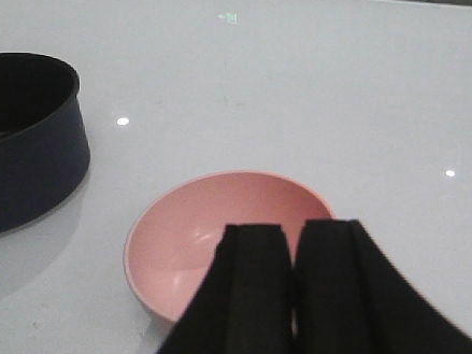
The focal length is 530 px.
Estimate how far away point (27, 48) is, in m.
0.723
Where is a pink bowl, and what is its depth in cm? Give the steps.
Position in the image: (199, 238)
Opposite edges: (126, 280), (304, 186)
Size in pixels = sqrt((304 - 126)^2 + (280 - 186)^2) = 201 px
Physical size ≈ 13.6 cm
Distance = focal length * physical size / size in pixels = 530 * 13.6 / 201 = 35.9 cm
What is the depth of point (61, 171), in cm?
43.5
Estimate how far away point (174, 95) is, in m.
0.607
